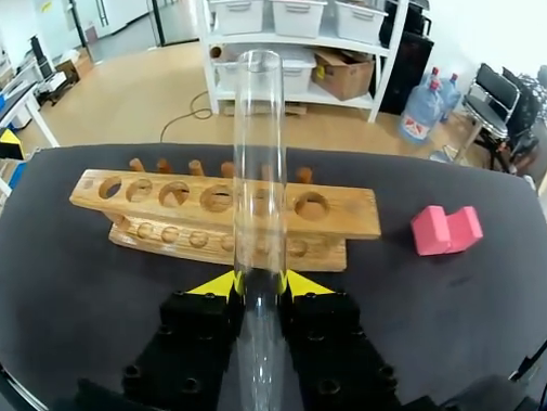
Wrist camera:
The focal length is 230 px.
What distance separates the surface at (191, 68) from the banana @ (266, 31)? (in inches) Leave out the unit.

banana not found

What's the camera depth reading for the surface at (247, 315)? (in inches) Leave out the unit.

3.6

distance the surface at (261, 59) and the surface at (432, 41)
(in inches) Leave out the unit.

68.7

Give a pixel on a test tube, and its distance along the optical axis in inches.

(259, 154), 3.8 in

